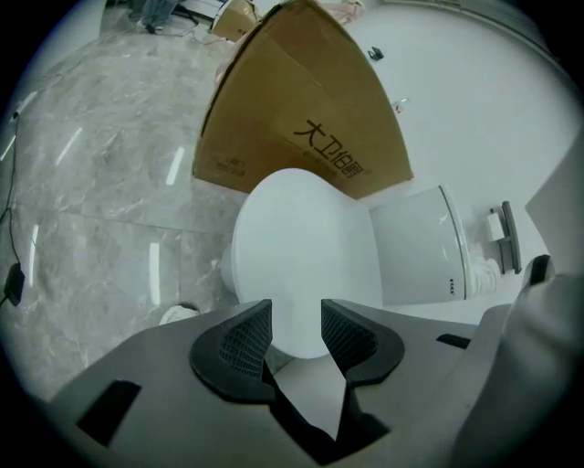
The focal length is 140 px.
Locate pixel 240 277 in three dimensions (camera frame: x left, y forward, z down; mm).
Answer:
(61, 144, 49)

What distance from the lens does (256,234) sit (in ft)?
0.565

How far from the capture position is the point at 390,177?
560 mm

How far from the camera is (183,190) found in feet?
1.399

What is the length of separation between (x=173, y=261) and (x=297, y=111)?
580 millimetres

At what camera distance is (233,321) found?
2.54 inches

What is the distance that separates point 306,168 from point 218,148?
1.034 ft

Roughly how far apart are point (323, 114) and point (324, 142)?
9.5cm

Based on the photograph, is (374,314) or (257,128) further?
(257,128)

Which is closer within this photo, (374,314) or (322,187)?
(374,314)

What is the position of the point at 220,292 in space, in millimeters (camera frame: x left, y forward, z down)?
(275, 445, 217)

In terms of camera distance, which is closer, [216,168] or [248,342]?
[248,342]

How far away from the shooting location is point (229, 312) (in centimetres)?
7.5

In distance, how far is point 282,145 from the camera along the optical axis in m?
0.387

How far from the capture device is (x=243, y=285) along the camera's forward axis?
14.3 centimetres

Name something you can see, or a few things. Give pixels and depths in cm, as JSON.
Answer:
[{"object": "toilet lid", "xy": [300, 246], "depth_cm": 21.4}]

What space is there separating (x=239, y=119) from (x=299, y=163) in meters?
0.250

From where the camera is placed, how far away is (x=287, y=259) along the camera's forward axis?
0.634 ft
